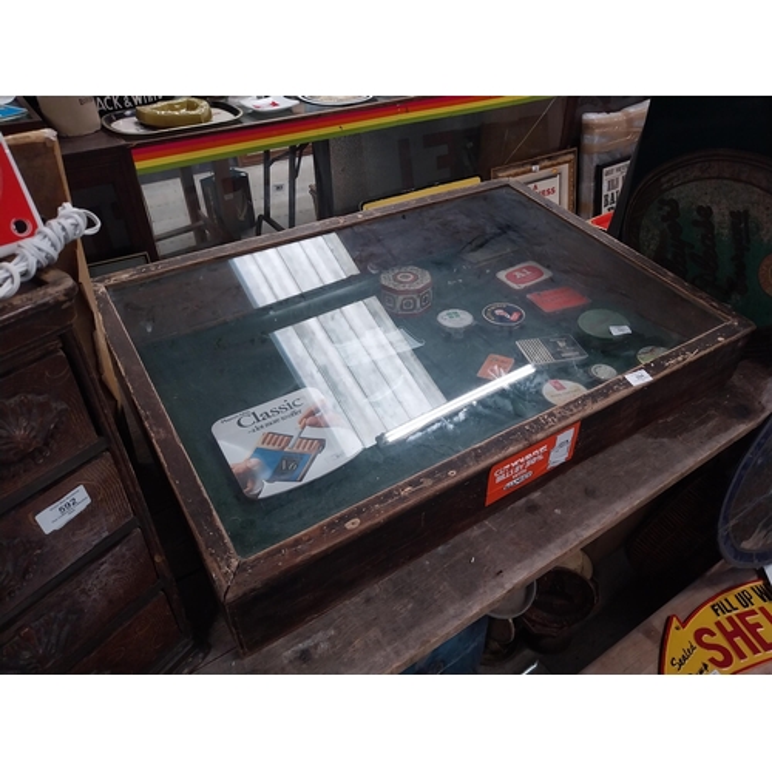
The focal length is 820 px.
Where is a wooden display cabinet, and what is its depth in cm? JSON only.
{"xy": [392, 380], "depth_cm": 122.8}
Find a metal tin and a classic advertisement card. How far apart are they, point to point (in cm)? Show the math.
Metal tin: pixel (406, 291), depth ≈ 138.5 cm
Classic advertisement card: pixel (284, 442), depth ≈ 110.7 cm
Gap in the image plane ≈ 29.4 cm
Depth gap = 138.5 - 110.7 = 27.8 cm
Straight-line distance = sqrt(gap in the image plane^2 + depth gap^2) = sqrt(29.4^2 + 27.8^2) = 40.5 cm
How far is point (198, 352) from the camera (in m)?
1.250
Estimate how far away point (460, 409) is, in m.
1.153
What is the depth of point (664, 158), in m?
1.385
